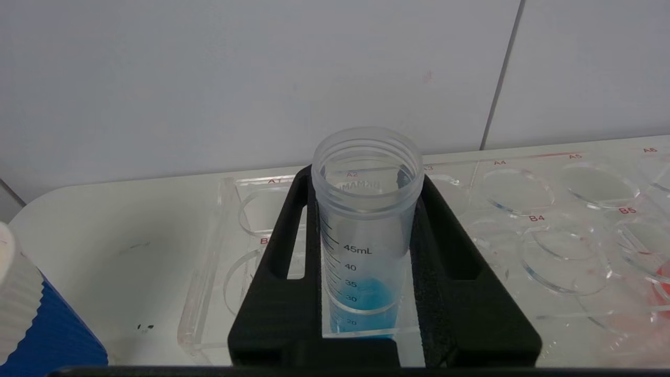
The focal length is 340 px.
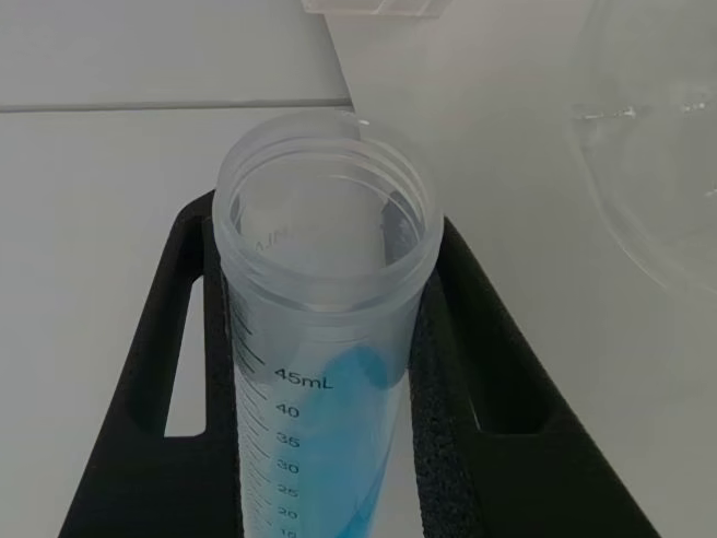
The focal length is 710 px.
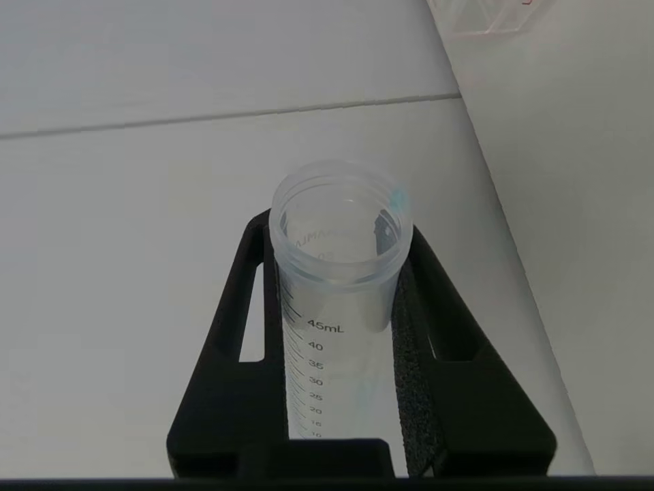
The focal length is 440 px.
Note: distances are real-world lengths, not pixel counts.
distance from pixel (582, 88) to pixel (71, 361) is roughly forty-one centimetres
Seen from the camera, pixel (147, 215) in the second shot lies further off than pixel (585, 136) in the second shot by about seven centimetres.
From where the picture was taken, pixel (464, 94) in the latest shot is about forty-three centimetres away.
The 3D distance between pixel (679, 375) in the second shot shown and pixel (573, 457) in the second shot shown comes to twenty-three centimetres.
